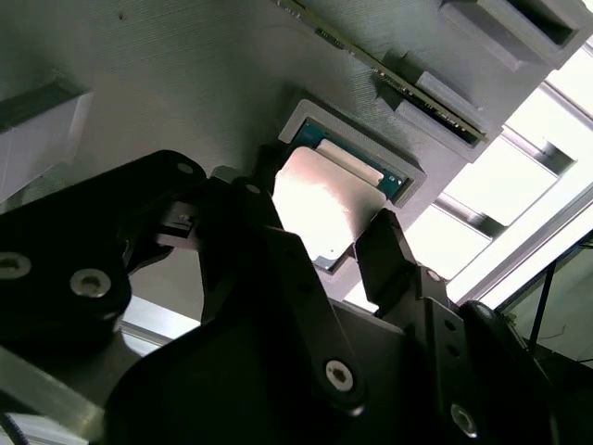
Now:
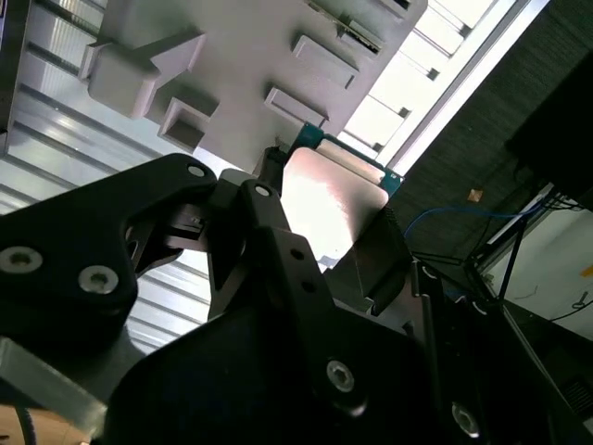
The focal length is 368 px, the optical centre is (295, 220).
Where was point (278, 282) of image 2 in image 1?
on the gripper
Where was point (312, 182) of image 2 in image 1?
moved
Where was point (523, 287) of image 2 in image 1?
[549, 327]
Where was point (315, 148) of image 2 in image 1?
moved
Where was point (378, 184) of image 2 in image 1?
moved
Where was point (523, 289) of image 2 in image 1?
[548, 329]
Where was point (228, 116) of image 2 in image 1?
hidden
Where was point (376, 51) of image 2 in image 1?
[471, 139]
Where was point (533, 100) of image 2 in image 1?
hidden
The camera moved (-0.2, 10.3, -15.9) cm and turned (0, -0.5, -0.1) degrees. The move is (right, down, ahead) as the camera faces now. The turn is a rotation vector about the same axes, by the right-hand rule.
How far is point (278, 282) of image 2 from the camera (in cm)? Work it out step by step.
Same point in image 1: it moves with the camera, so can't triangulate
Depth ≈ 7.9 cm
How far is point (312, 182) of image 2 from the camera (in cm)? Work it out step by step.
Same point in image 1: it moved, so can't triangulate
Depth ≈ 14.2 cm
